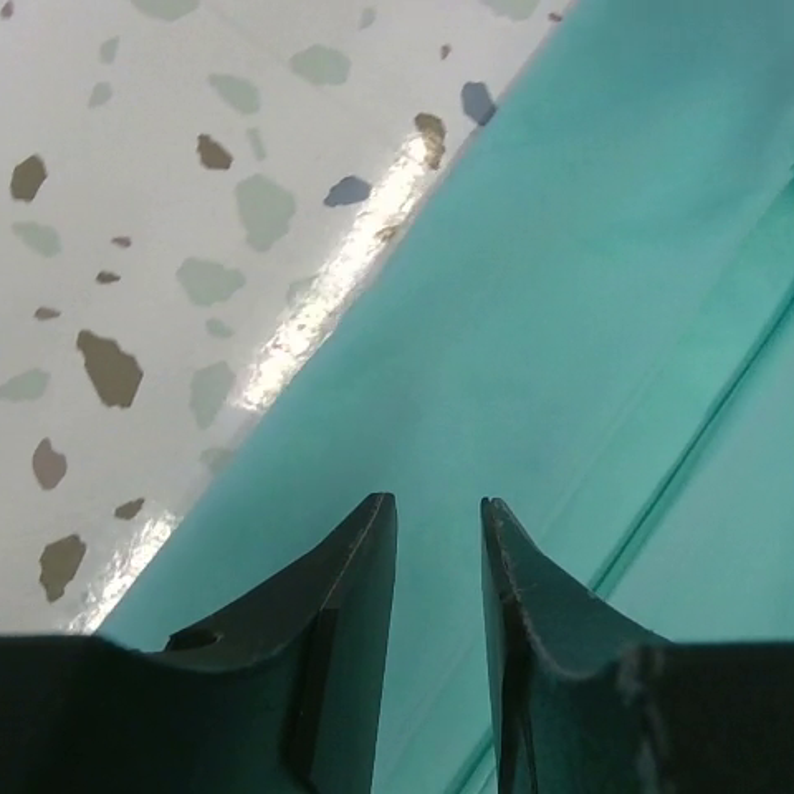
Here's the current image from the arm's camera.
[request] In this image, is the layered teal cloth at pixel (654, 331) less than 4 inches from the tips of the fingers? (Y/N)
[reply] N
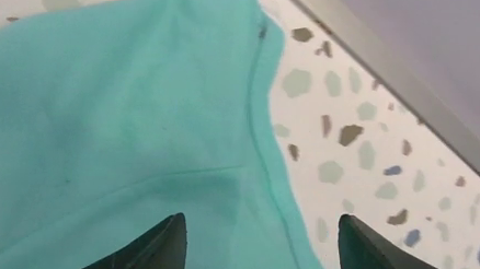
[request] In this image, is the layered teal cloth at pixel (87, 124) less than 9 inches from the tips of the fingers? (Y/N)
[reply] Y
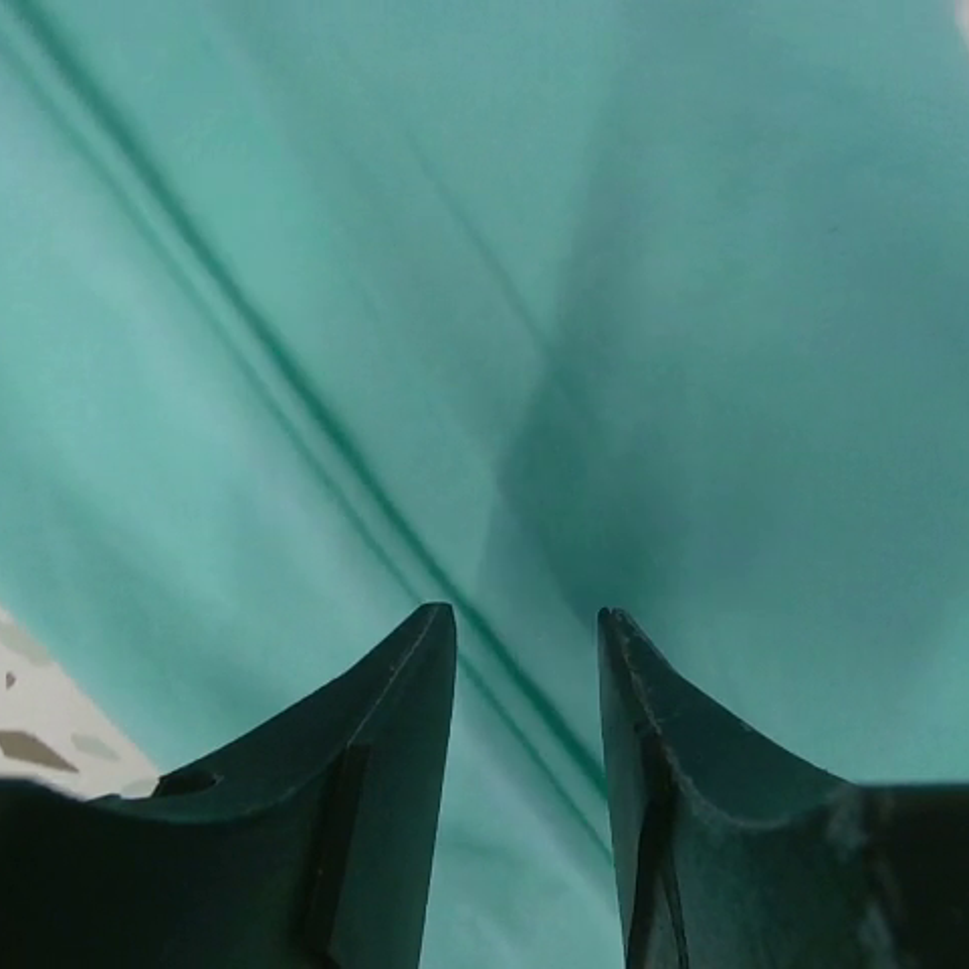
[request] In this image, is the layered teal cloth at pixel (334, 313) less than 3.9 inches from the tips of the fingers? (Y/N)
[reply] Y
